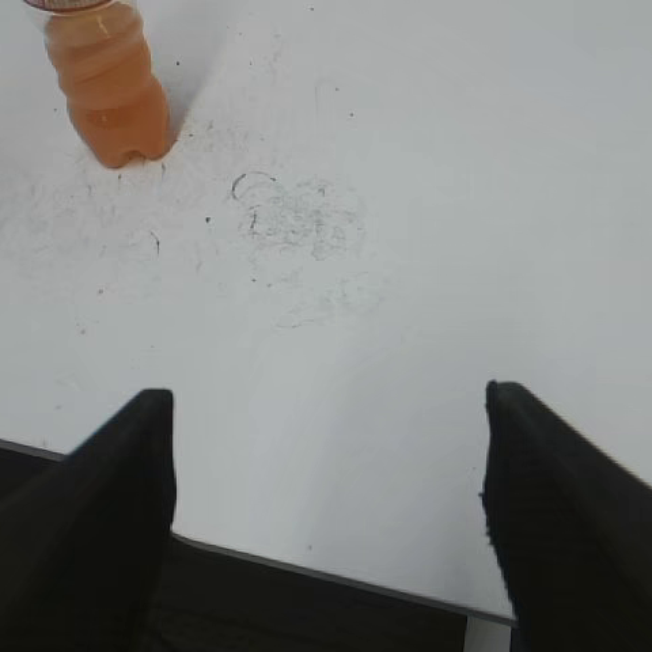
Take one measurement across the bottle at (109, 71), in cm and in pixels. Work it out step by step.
Actual size ≈ 4.9 cm
Opposite edges: (63, 90), (150, 56)
Size in the image = √((150 - 63)² + (90 - 56)²) = 93 px
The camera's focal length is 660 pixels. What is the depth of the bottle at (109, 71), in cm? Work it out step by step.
Depth = focal length · actual size / size in the image = 660 · 4.9 / 93 = 34.8 cm
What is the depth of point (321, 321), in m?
0.376
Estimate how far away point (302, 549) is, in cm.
31.0
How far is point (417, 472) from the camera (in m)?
0.329
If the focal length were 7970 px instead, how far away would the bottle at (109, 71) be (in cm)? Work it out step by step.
Depth = focal length · actual size / size in the image = 7970 · 4.9 / 93 = 419.9 cm
